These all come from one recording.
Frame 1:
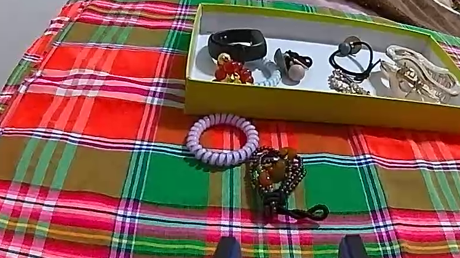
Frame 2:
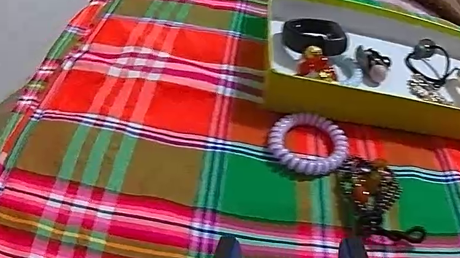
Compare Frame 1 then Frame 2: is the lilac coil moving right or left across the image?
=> right
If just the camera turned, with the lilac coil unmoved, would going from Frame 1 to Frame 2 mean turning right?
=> no
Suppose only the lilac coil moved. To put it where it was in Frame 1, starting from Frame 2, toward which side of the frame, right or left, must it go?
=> left
